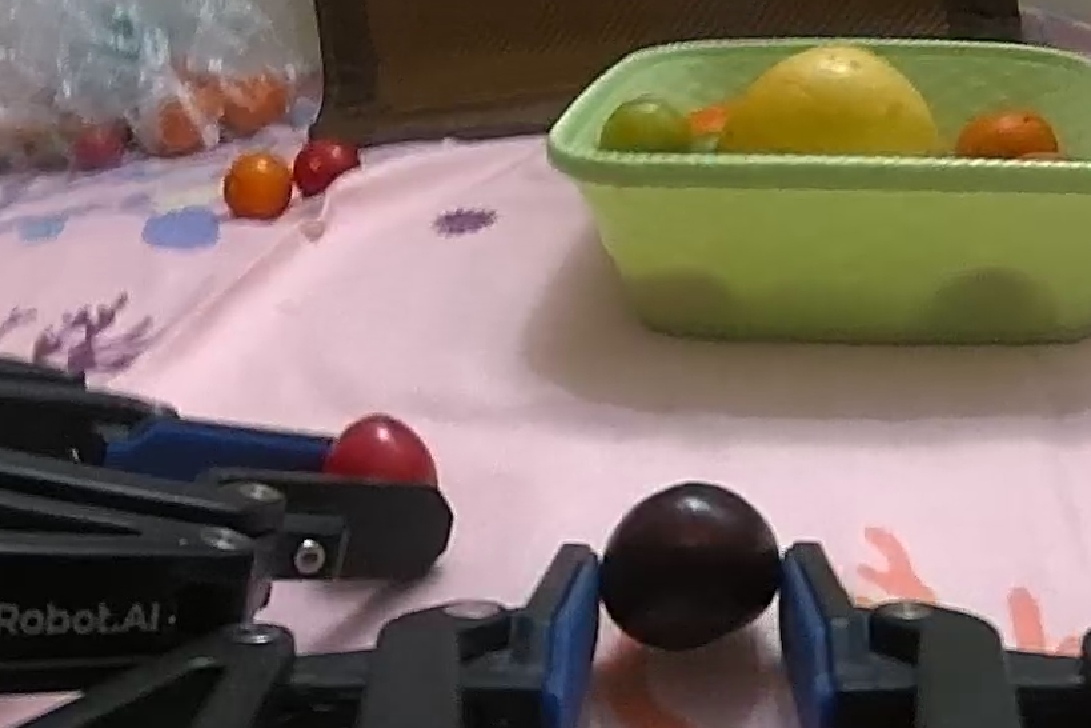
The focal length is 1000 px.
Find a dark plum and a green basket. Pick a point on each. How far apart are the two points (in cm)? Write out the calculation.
Dark plum: at (693, 566), depth ~ 13.5 cm
Green basket: at (879, 259), depth ~ 24.3 cm
Offset in the image plane ~ 6.9 cm
Depth offset = 24.3 - 13.5 = 10.8 cm
Distance = sqrt(offset in the image plane**2 + depth offset**2) = sqrt(6.9**2 + 10.8**2) = 12.8 cm
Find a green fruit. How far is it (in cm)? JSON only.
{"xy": [642, 126], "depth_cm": 28.7}
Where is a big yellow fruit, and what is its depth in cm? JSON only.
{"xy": [826, 103], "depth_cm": 25.5}
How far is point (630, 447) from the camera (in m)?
0.23
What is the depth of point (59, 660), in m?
0.09
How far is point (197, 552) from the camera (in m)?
0.11
